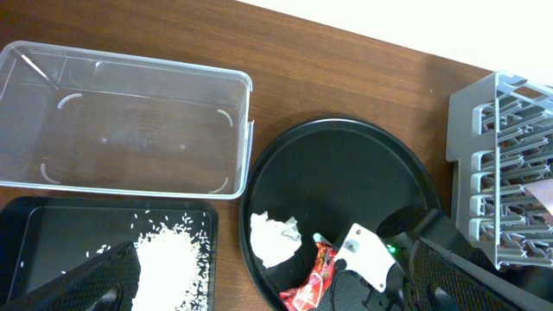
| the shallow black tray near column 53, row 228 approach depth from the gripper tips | 9.1 inches |
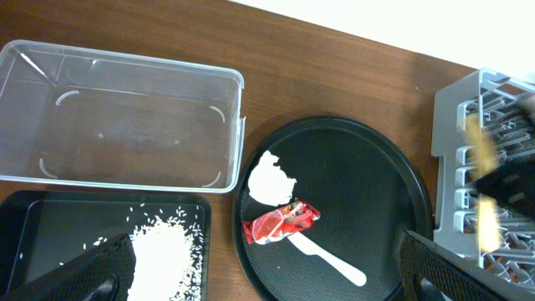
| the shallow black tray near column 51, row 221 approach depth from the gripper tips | 9.1 inches |
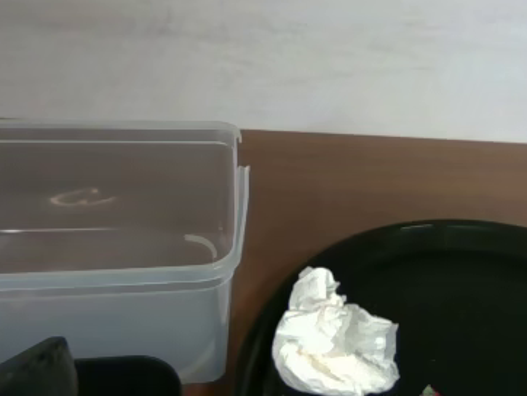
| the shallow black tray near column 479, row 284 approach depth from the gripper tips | 9.4 inches |
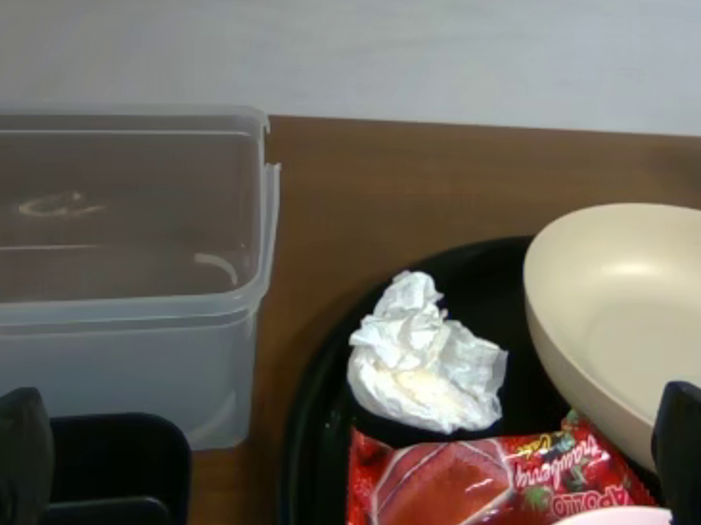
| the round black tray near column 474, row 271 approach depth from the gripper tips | 10.8 inches |
